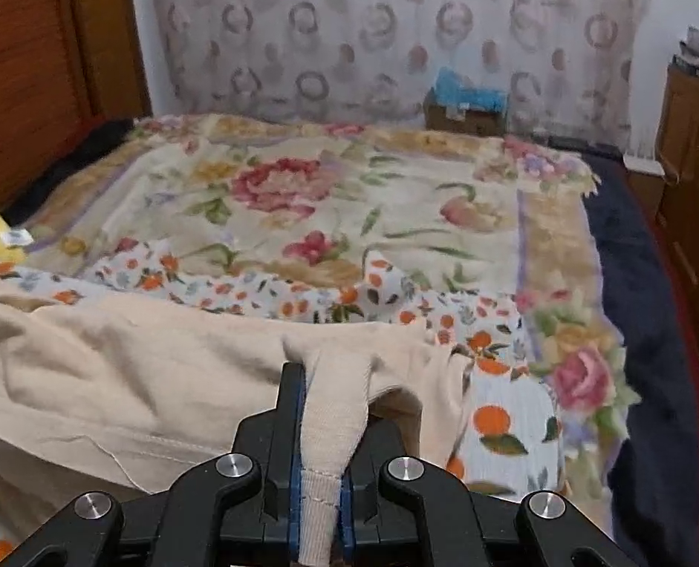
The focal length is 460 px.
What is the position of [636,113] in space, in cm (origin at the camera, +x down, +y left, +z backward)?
(-70.6, -126.4, -160.1)

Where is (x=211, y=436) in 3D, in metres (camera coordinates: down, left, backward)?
(0.048, 0.042, -0.133)

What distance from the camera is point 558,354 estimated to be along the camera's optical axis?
0.62 m

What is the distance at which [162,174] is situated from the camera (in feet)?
3.64

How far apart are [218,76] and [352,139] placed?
3.768 ft

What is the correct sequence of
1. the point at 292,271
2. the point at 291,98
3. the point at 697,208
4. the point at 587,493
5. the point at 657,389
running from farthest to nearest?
the point at 291,98 > the point at 697,208 > the point at 292,271 > the point at 657,389 > the point at 587,493

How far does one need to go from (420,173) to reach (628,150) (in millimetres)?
1260

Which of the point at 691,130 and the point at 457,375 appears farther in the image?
the point at 691,130

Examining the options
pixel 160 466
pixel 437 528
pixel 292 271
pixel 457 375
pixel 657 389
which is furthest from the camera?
pixel 292 271

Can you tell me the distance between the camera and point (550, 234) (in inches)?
34.25

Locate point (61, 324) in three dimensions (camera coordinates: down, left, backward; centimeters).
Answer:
(2.1, 13.1, -17.9)

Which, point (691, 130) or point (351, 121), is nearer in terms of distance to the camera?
point (691, 130)

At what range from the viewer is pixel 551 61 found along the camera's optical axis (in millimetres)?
1578

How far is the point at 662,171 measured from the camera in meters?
1.59

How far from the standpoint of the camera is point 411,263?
31.84 inches

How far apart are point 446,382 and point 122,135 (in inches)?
53.19

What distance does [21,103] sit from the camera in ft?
3.00

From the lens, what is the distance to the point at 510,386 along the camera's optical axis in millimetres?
256

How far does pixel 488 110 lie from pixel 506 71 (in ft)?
0.83

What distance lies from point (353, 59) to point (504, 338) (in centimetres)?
158.3

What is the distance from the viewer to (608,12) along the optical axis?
1.36 metres

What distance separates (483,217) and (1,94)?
47.81 inches
